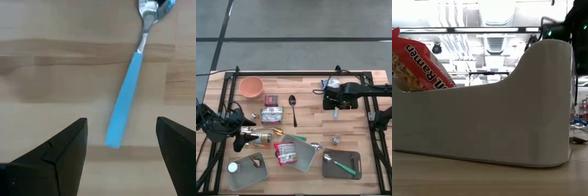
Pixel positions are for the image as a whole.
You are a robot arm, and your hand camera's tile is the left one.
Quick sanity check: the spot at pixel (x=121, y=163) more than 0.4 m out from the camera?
No.

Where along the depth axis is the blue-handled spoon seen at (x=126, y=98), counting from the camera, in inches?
6.3 in.

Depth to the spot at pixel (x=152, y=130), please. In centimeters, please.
17.4 cm.

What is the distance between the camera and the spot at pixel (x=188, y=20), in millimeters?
145 mm.

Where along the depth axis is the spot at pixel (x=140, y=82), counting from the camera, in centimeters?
16.2 cm.

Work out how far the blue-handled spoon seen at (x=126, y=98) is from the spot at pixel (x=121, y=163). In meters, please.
0.073 m.

